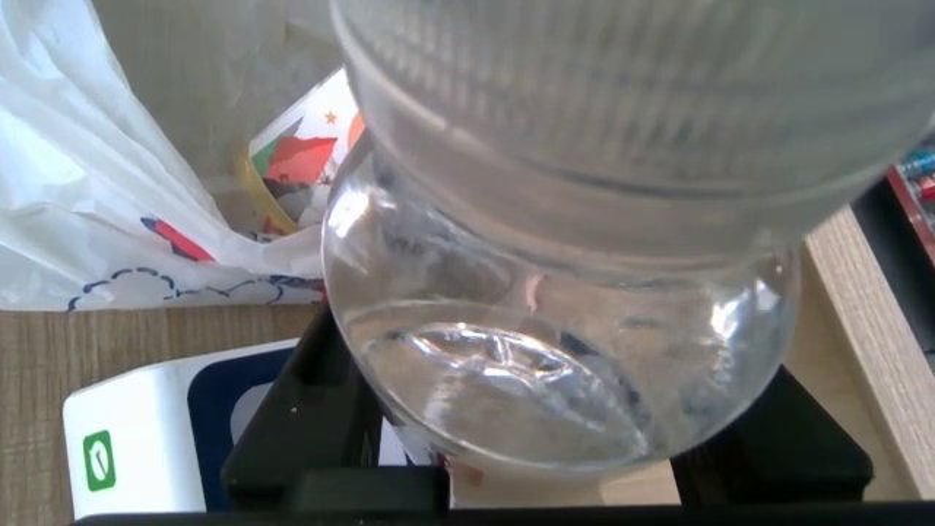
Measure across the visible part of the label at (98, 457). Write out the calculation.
Physical size ≈ 1.7 cm
Opposite edges: (95, 433), (103, 489)
Size in pixels = √((103 − 95)² + (489 − 433)²) = 57 px
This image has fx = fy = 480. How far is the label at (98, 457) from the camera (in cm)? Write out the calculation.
Distance from the camera = focal length × physical size / size in pixels = 480 × 1.7 / 57 = 14.3 cm
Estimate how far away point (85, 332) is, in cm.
16.8
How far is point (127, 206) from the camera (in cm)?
14.3
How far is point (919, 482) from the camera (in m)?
0.247
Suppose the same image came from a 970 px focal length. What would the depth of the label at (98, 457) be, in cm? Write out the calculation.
Distance from the camera = focal length × physical size / size in pixels = 970 × 1.7 / 57 = 28.9 cm
